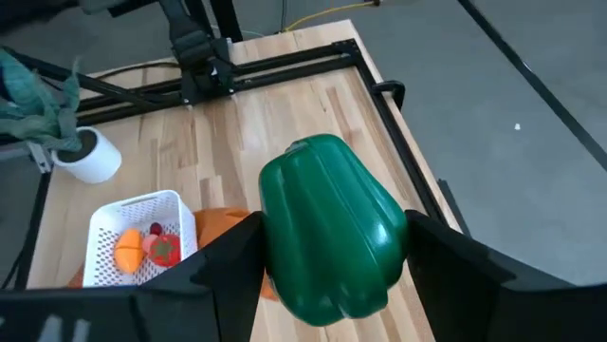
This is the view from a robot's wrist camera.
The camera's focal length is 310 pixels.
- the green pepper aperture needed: 4.2 centimeters
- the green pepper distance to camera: 8.4 centimeters
